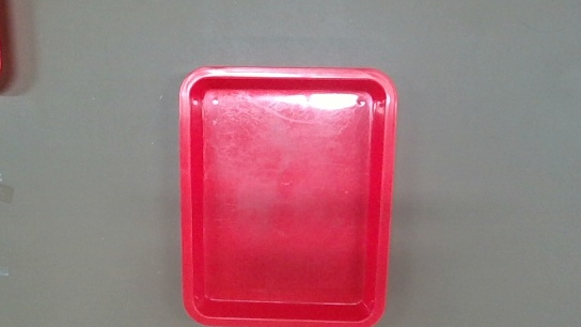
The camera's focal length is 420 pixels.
Does the red tray at (288, 148) surpass 20 cm in width? Answer yes or no. yes
What is the depth value of the red tray at (288, 148)? No need to be exact. about 54 cm
